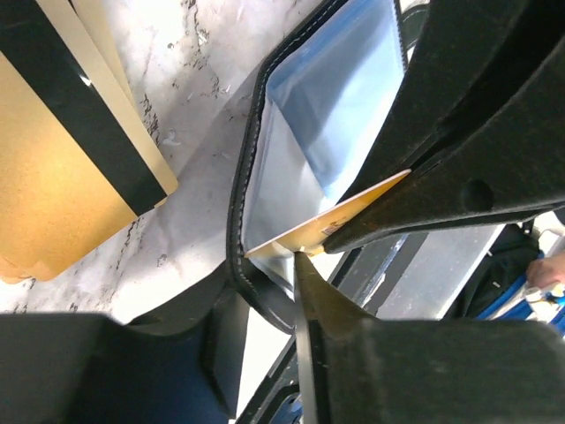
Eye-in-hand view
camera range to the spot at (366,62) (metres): 0.156
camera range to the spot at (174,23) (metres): 0.104
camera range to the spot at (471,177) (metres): 0.075
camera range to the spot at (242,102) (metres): 0.135
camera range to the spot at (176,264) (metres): 0.152
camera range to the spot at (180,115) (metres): 0.120
